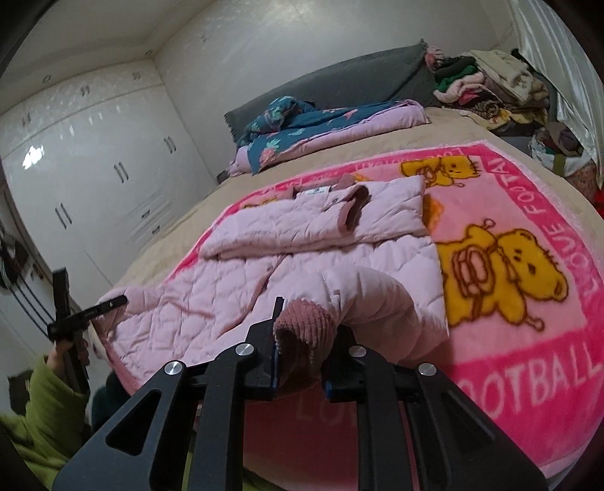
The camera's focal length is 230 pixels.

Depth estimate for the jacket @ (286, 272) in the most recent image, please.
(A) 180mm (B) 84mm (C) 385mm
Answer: C
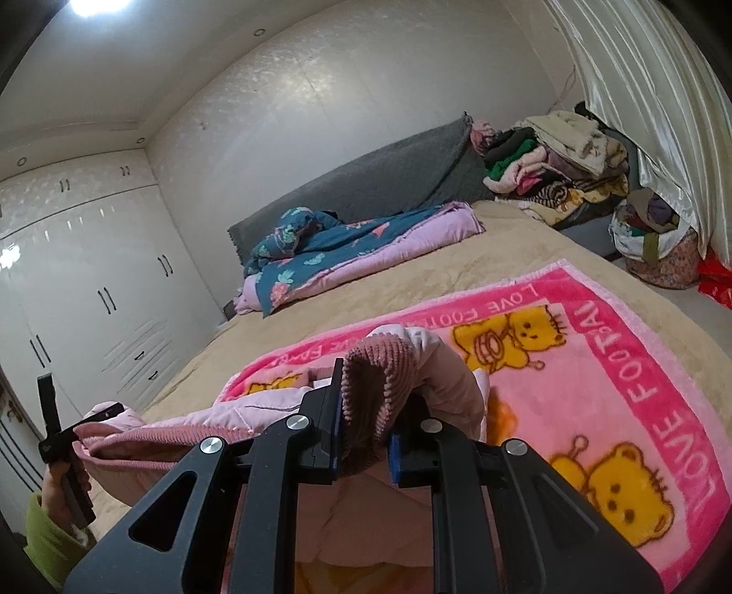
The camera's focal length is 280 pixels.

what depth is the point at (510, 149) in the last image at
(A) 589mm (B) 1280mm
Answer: B
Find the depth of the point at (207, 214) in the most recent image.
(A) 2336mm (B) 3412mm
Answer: A
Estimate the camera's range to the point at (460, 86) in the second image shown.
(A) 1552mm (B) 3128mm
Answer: A
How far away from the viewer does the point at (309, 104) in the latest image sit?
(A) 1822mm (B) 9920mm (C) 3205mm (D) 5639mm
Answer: A
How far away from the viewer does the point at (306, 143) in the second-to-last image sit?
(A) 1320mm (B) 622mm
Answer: A
